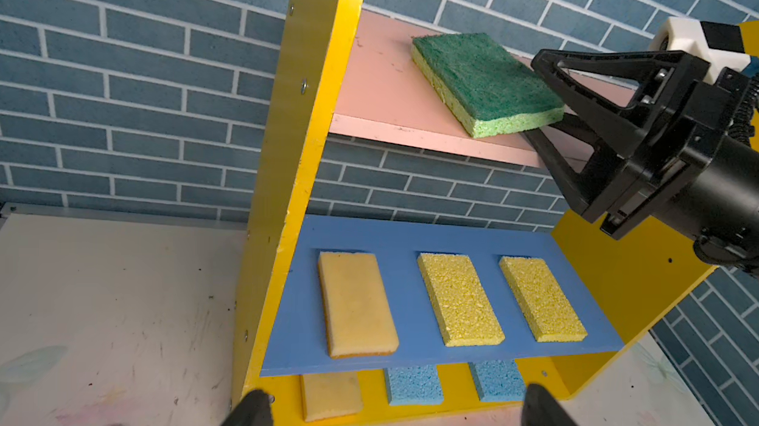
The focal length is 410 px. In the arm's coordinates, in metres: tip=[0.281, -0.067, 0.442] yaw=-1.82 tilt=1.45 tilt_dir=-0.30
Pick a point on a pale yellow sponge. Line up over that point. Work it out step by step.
Pale yellow sponge: at (466, 317)
Where the gripper would land: below the picture
Offset right in the picture ≈ 0.199 m
Offset up in the picture ≈ 0.262 m
Picture right, in the arm's axes = (cos(yaw), sin(yaw)) = (cos(-1.82), sin(-1.82)) = (-0.247, -0.969)
Picture up, in the arm's axes = (-sin(yaw), cos(yaw)) = (0.969, -0.247)
Move = offset right · picture right + offset up · picture up = 0.199 · (-0.247, -0.969) + 0.262 · (0.969, -0.247) = (0.205, -0.258) m
Target = tip + move = (0.281, -0.067) + (0.205, -0.258) = (0.486, -0.325) m
Length of the move = √(0.205² + (-0.258)²) = 0.330 m
Already lined up (within 0.02 m)? 0.330 ≥ 0.02, so no
